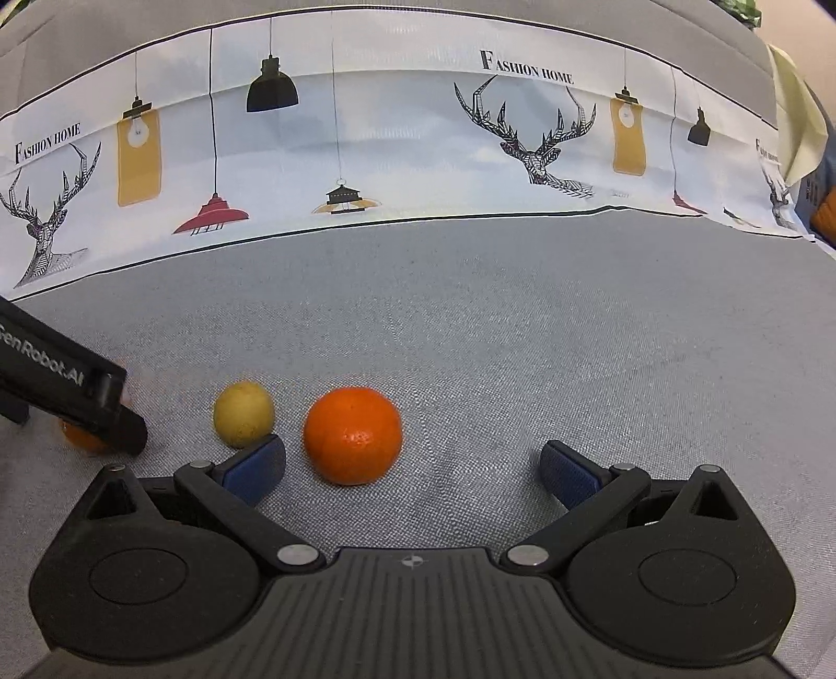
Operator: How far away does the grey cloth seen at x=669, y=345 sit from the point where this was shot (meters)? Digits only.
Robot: 0.200
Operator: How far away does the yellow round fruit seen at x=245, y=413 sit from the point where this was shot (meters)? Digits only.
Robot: 0.143
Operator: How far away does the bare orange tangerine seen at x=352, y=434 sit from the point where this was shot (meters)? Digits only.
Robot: 0.127
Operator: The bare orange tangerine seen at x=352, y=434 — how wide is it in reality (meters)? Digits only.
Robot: 0.035
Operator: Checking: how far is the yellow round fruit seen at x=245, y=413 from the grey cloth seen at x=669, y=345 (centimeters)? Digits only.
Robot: 23.0
